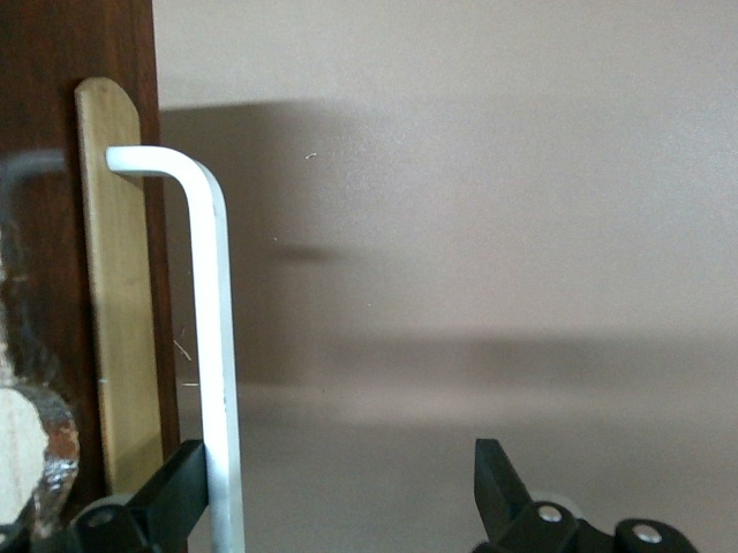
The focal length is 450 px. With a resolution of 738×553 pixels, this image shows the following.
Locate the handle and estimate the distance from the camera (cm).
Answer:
[212, 346], 13.4 cm

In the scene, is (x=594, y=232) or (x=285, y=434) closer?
(x=594, y=232)

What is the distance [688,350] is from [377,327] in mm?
186

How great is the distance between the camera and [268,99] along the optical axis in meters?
0.272

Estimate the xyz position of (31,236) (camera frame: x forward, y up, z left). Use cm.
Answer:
(11.8, 1.2, 9.1)

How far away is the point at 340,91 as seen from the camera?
0.879 ft

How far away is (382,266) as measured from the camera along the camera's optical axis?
0.275 m

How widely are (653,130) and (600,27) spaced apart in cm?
6.6

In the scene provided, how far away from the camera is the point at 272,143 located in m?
0.274

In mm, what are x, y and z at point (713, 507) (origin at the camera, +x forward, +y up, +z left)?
(270, -138, -207)

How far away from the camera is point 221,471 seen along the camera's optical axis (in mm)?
139

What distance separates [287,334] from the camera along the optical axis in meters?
0.284

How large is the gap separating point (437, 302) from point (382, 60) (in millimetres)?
149

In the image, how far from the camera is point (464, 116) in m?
0.263

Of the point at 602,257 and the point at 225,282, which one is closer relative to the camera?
the point at 225,282

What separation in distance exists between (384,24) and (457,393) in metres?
0.227

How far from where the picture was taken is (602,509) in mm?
277

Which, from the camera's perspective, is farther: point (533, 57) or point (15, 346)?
point (533, 57)
